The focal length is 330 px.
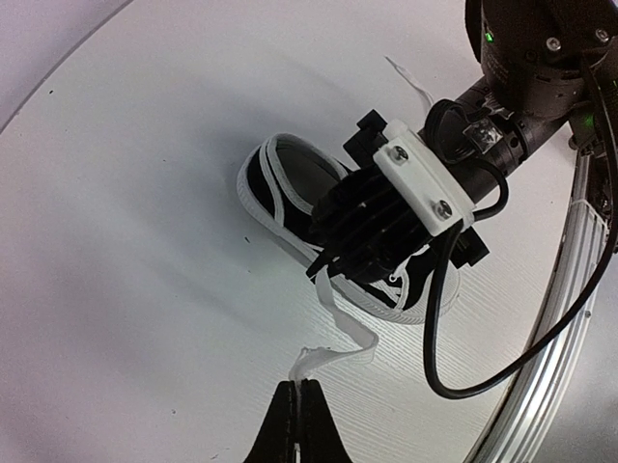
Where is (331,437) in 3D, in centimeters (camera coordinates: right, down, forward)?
(0.7, 4.7, 6.3)

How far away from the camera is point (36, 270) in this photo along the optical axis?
0.265 metres

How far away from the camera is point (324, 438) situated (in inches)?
2.47

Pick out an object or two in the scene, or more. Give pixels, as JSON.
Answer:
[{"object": "black cable", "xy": [430, 358]}, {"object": "white lace", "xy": [338, 323]}]

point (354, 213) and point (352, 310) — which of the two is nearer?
point (354, 213)

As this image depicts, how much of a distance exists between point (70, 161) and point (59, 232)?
0.078m

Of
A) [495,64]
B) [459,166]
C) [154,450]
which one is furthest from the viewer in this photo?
[154,450]

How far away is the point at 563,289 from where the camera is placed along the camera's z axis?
0.364 m

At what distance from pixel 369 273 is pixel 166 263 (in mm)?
198

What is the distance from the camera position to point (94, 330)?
0.877 feet

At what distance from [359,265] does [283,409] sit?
0.121 m

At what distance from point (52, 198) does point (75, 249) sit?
65 millimetres

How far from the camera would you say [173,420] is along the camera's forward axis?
264mm

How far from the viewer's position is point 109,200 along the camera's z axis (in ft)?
0.963

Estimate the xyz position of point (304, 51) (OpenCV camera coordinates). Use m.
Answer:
(0.006, -0.214, 0.365)

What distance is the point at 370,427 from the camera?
29.4 centimetres

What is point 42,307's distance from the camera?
26.0 centimetres

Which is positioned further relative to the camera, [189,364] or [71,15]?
[71,15]
